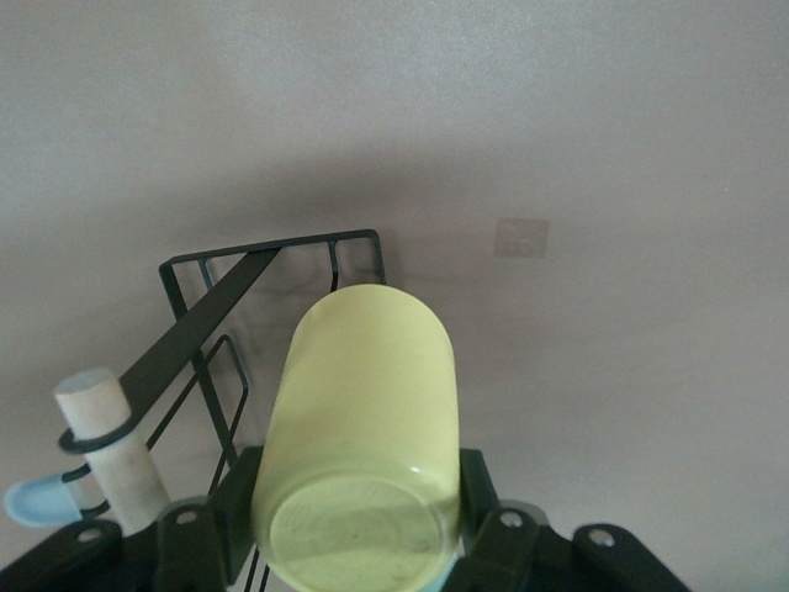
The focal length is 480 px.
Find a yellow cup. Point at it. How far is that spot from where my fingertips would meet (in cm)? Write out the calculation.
Where the fingertips would meet: pixel (366, 471), depth ~ 16.4 cm
Yellow cup: pixel (354, 500), depth ~ 11.7 cm
Forward = object depth - fingertip depth = 11.7 - 16.4 = -4.7 cm
Right of the fingertips ~ 0.0 cm
Down from the fingertips ~ -1.0 cm
Total distance = sqrt(forward**2 + right**2 + down**2) = sqrt((-4.7)**2 + 0.0**2 + (-1.0)**2) = 4.8 cm
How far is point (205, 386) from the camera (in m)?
0.31
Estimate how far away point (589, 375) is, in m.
0.31
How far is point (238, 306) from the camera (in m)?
0.30
